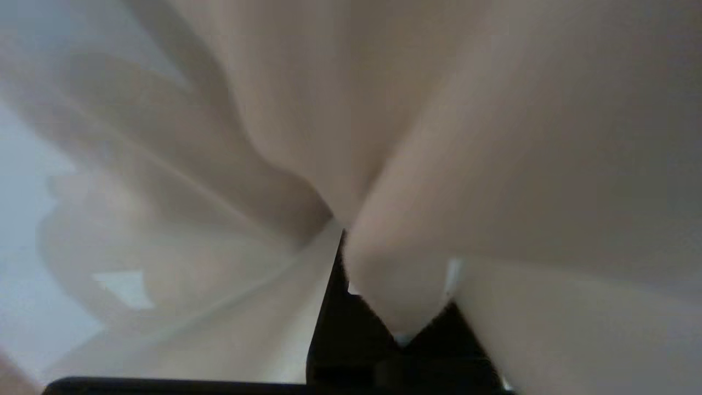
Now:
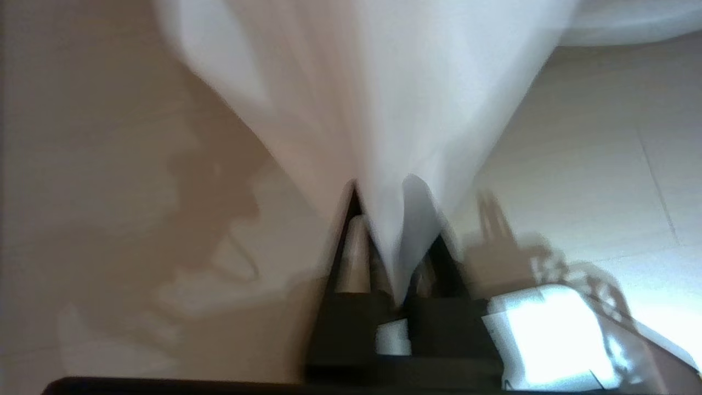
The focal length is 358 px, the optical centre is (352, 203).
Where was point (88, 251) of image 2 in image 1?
out of view
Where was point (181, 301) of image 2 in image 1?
out of view
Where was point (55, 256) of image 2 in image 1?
out of view
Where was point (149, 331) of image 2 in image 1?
out of view
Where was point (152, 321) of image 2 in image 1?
out of view
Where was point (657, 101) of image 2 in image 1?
out of view
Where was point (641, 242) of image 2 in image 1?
out of view
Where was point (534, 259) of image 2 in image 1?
out of view
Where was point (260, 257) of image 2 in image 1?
out of view
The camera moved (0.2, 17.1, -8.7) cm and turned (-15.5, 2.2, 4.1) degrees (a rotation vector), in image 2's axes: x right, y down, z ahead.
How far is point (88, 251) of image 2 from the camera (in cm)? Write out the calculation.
Same point in image 1: out of view, so can't triangulate
Estimated depth ≈ 64.8 cm
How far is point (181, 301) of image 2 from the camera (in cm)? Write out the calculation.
Same point in image 1: out of view, so can't triangulate
Estimated depth ≈ 63.3 cm
